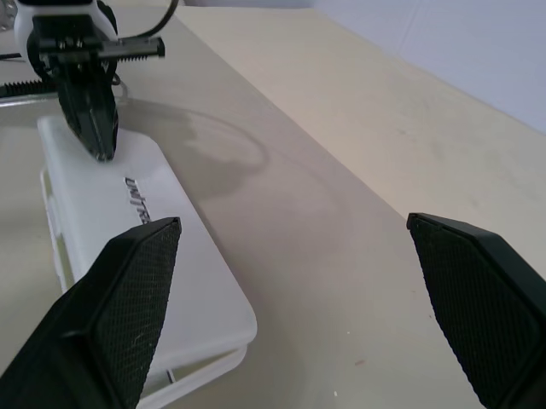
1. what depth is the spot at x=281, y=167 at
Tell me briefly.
Looks like 35.0 centimeters.
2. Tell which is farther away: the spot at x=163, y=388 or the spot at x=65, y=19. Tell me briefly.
The spot at x=65, y=19, by depth.
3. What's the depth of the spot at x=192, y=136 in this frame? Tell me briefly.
Approximately 35.3 centimeters.
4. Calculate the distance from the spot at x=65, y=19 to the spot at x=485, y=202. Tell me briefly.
Best guess: 43.9 centimeters.
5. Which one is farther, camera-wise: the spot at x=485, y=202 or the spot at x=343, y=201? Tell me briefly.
The spot at x=485, y=202.
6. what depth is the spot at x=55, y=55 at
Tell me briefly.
20.6 centimeters, roughly.
